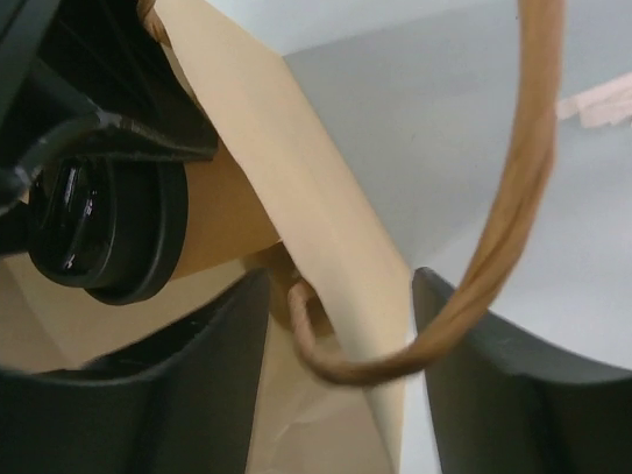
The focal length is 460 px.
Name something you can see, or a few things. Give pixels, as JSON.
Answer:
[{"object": "twisted paper handle", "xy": [531, 151]}]

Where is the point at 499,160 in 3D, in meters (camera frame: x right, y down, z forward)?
(0.144, -0.060, 0.346)

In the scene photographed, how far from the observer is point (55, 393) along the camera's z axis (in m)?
0.045

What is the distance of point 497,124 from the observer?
1.122 ft

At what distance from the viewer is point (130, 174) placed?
0.153 m

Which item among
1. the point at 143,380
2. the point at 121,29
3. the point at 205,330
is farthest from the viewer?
the point at 121,29

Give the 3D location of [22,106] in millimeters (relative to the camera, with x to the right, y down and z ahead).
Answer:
(-54, -24, 85)

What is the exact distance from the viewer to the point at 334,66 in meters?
0.364

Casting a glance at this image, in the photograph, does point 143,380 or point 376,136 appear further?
point 376,136

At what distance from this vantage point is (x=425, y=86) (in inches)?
13.79

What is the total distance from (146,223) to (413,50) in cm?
27.2

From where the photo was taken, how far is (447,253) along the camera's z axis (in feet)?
1.203

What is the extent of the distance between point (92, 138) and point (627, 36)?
365mm

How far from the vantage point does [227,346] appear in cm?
10.0

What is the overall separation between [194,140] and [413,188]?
240 millimetres

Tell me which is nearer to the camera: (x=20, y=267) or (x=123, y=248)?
(x=123, y=248)

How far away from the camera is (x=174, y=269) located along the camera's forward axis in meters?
0.173

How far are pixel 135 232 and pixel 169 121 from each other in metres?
0.040
